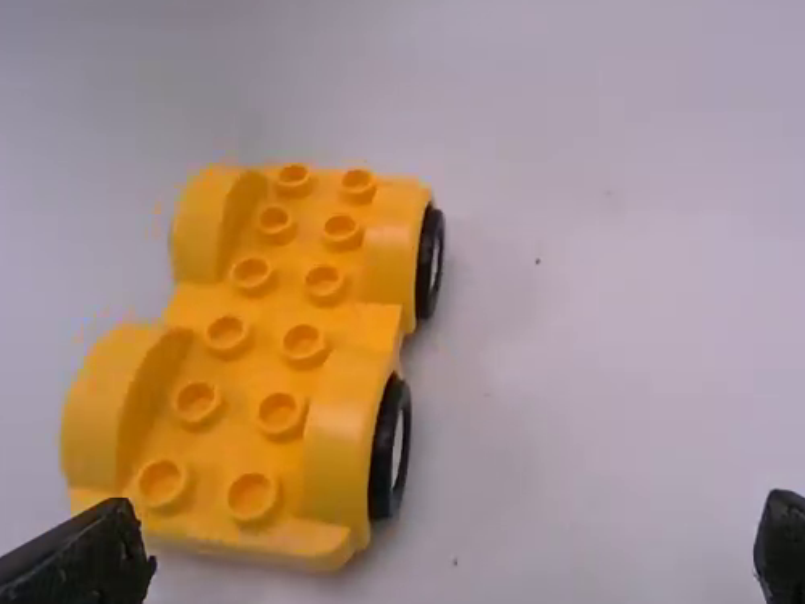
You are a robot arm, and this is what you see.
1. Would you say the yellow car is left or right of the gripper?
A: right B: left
B
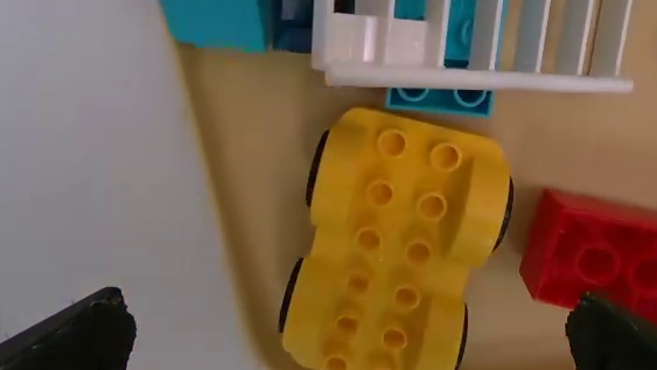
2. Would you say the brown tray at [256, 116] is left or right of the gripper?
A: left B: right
A
